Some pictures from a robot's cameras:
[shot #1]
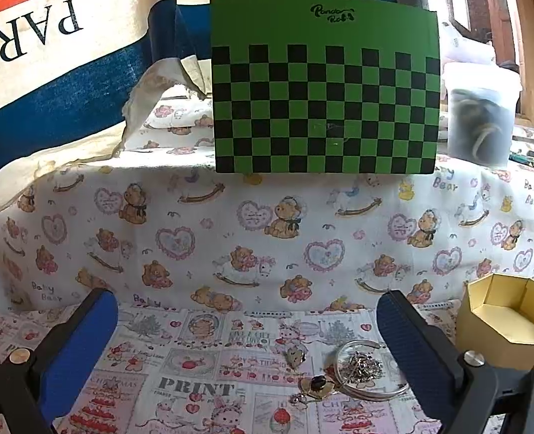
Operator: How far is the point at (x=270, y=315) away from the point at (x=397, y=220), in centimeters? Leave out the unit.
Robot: 14.6
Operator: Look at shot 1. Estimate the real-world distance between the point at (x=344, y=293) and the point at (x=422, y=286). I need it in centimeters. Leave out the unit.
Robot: 8.6
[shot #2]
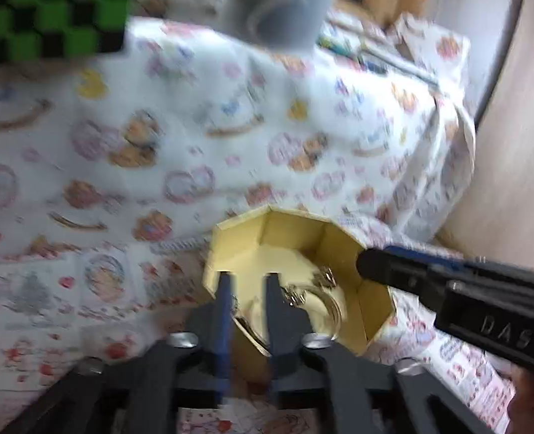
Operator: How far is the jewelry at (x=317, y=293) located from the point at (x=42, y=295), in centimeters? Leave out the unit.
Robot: 19.2
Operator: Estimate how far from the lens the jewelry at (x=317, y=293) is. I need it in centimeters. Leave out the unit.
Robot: 22.3
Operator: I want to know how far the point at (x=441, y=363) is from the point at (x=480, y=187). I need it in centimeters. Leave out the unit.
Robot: 25.1
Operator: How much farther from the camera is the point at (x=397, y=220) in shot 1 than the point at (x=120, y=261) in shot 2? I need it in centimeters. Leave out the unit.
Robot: 6.1
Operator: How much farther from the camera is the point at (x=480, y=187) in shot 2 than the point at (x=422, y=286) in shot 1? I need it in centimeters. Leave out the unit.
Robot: 5.1
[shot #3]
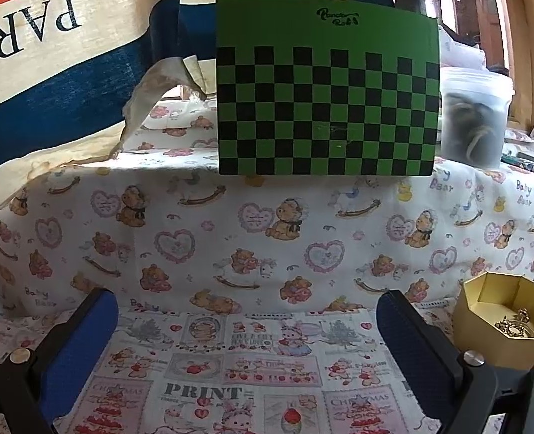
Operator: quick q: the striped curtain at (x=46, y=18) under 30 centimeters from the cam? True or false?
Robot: true
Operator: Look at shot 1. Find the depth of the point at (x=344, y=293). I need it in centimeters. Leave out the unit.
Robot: 28.5
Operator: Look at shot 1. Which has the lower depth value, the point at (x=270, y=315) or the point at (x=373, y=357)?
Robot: point at (x=373, y=357)
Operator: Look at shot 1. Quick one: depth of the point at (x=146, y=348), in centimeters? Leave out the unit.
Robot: 22.6
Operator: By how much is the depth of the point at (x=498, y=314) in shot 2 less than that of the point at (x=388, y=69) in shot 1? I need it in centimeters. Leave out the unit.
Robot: 11.5
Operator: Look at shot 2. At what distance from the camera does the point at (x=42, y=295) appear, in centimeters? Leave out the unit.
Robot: 15.4
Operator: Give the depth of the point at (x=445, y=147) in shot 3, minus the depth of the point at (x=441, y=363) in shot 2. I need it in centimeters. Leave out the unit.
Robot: 10.5
